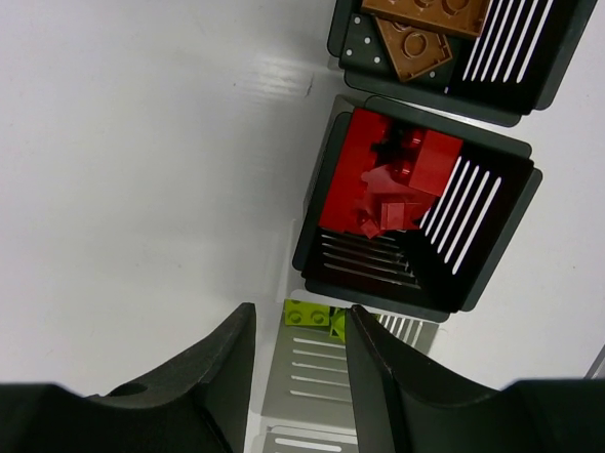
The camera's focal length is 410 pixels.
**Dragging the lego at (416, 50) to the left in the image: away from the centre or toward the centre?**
Toward the centre.

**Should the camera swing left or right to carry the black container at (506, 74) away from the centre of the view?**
Left.

